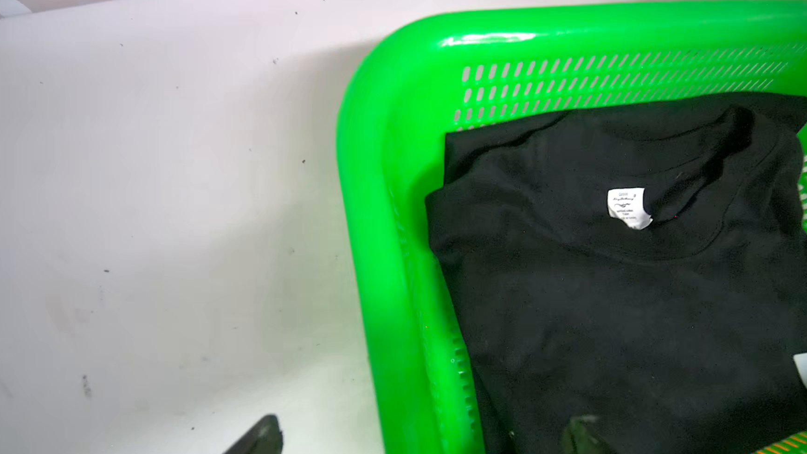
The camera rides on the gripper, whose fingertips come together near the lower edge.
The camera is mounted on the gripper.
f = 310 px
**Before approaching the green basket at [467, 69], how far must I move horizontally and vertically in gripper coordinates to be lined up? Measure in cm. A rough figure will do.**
right by 2, then up by 10

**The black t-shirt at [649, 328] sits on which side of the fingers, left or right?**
right

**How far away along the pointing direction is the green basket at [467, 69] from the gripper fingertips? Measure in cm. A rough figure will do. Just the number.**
11

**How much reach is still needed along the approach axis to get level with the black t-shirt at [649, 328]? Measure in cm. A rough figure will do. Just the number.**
9

